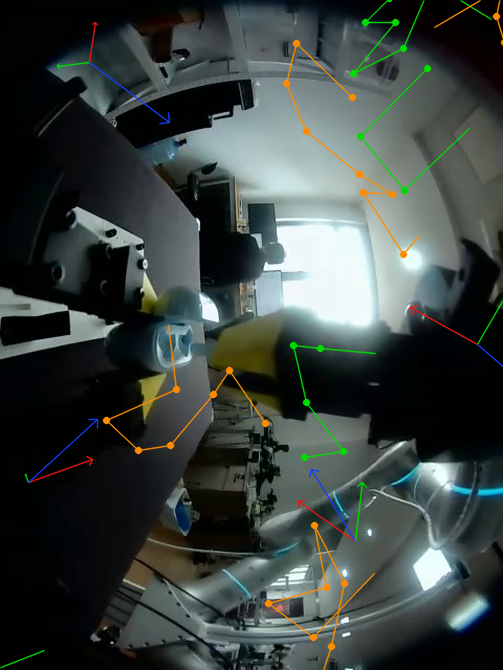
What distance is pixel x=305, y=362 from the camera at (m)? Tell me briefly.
Its depth is about 0.08 m.
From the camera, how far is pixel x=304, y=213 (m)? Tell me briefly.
Its depth is about 2.62 m.
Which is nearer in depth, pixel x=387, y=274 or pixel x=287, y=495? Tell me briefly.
Looks like pixel x=387, y=274.
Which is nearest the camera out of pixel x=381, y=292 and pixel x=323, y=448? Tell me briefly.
Should be pixel x=381, y=292.
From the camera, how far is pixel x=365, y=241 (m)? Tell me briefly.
I'd estimate 2.57 m.
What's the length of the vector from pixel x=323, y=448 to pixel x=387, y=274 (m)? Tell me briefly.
Around 2.61 m.
